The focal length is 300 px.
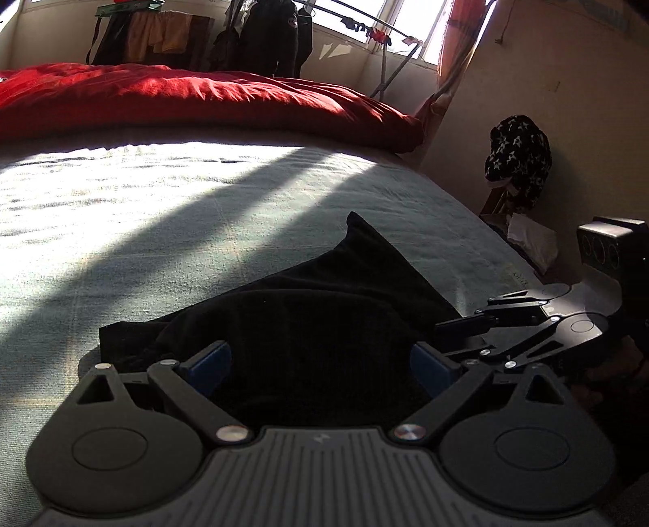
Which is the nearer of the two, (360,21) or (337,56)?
(360,21)

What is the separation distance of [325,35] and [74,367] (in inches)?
111.41

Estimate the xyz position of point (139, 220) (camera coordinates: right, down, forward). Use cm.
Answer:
(-20.9, -6.1, 29.8)

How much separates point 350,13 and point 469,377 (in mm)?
2750

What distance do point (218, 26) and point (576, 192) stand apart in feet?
7.546

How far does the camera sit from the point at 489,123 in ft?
4.886

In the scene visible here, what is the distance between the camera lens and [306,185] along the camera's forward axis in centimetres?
50.3

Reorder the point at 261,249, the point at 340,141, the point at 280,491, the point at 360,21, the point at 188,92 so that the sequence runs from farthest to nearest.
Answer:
the point at 360,21 → the point at 340,141 → the point at 188,92 → the point at 261,249 → the point at 280,491

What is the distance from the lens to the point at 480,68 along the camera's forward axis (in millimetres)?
1444

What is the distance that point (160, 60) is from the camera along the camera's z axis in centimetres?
117.6

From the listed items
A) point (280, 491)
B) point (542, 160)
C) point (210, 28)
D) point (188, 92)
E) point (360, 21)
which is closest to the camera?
point (280, 491)

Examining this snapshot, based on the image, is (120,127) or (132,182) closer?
(132,182)

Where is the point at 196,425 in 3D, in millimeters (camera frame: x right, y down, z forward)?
(-28, 34, 58)

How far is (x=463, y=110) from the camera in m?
1.634

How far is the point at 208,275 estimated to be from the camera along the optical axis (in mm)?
270

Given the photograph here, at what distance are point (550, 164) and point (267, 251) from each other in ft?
5.013

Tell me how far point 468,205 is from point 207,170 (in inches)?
65.82

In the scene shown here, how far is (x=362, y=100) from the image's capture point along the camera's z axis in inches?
35.86

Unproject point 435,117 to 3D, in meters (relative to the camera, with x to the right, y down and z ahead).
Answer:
(0.814, -1.116, 1.851)

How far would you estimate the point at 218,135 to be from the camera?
58.2 centimetres

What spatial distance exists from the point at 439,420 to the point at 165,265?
0.268 m

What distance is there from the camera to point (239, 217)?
362mm

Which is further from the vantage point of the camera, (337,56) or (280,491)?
(337,56)
